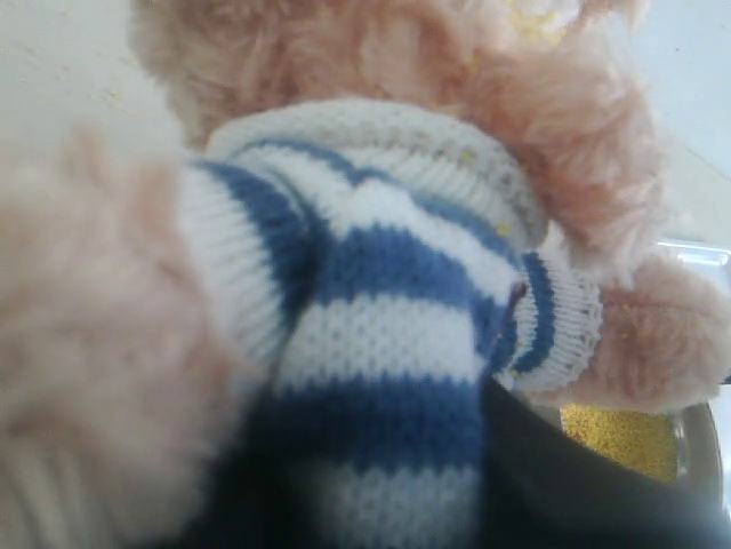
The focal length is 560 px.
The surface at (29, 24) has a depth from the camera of 253 mm.
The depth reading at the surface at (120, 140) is 257 mm.
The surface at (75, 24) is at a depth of 266 mm.
